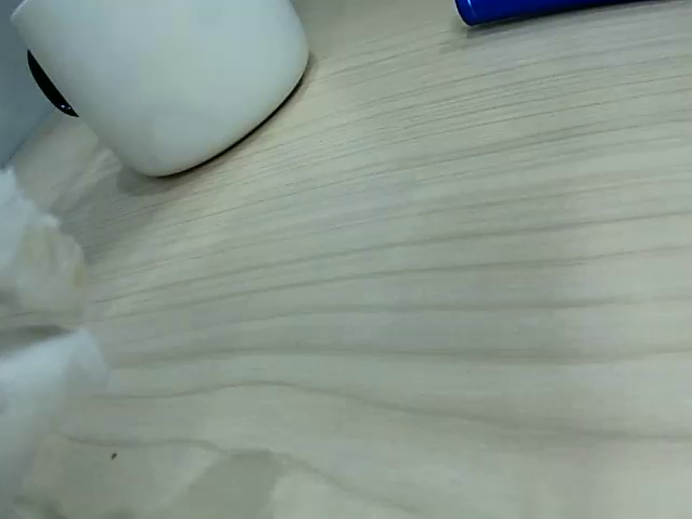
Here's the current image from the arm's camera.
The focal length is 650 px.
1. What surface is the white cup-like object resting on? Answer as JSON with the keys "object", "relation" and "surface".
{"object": "white cup-like object", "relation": "on", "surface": "light wood-grain tabletop"}
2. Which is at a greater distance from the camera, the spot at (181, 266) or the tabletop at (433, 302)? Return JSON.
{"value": "spot at (181, 266)"}
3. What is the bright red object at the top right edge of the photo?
It's blue, not red; only part of it is visible.
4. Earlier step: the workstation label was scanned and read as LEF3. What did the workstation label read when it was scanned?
The workstation label read LEF3.
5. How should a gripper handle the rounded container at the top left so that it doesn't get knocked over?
Grip it gently but firmly around its sides and lift it straight up.
